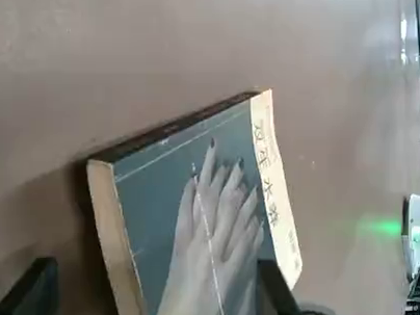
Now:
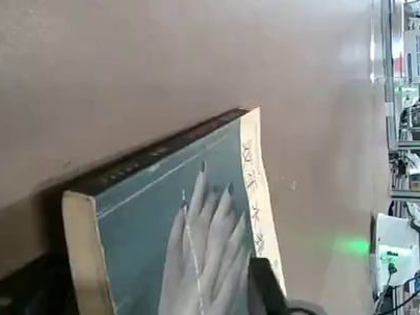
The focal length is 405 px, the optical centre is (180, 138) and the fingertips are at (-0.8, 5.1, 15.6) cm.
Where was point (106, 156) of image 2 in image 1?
[127, 134]
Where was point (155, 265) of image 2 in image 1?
[167, 224]
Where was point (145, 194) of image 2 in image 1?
[157, 164]
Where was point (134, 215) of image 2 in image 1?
[148, 181]
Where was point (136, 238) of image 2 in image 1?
[150, 200]
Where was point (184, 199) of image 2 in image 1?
[194, 170]
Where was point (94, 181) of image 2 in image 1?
[113, 151]
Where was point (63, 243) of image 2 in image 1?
[91, 207]
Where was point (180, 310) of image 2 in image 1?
[191, 264]
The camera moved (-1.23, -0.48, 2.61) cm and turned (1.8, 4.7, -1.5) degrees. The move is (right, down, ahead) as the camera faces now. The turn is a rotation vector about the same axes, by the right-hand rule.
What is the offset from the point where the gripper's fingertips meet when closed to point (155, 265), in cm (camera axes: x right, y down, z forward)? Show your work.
Same point in image 1: (167, 224)
Lens distortion: small
Without the rotation = (167, 224) rotated by (-1.8, -4.7, 1.5) degrees = (131, 237)
Parallax in y = 237 - 265 = -28 px
Pixels from centre = 237 - 138 = 99 px
Depth = (focal length * move down - pixels from centre * move ahead) / parallax = (405 * (-0.48) - 99 * 2.61) / (-28) = (-194.4 - 258.39) / (-28) = -452.79 / (-28) = 16.2 cm
Right of the camera = (x - centre x) * depth / focal length = (155 - 180) * 16.2 / 405 = -1.0 cm
Down from the camera = (y - centre y) * depth / focal length = (265 - 138) * 16.2 / 405 = 5.1 cm
Offset = (right, down, depth) - fingertips = (-1.0, 5.1, 16.2) - (-0.8, 5.1, 15.6) = (-0.2, 0.0, 0.6) cm
Between the fingers? yes
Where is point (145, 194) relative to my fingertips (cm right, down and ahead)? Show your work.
Same point in image 1: (157, 164)
Lens distortion: small
Without the rotation = (157, 164) rotated by (-1.8, -4.7, 1.5) degrees = (122, 176)
Parallax in x = 122 - 145 = -23 px
Pixels from centre = 122 - 180 = -58 px
Depth = (focal length * move right - pixels from centre * move ahead) / parallax = (405 * (-1.23) - (-58) * 2.61) / (-23) = (-498.15 - (-151.38)) / (-23) = -346.77 / (-23) = 15.1 cm
Right of the camera = (x - centre x) * depth / focal length = (145 - 180) * 15.1 / 405 = -1.3 cm
Down from the camera = (y - centre y) * depth / focal length = (194 - 138) * 15.1 / 405 = 2.1 cm
Offset = (right, down, depth) - fingertips = (-1.3, 2.1, 15.1) - (-0.8, 5.1, 15.6) = (-0.5, -3.0, -0.5) cm
Between the fingers? no
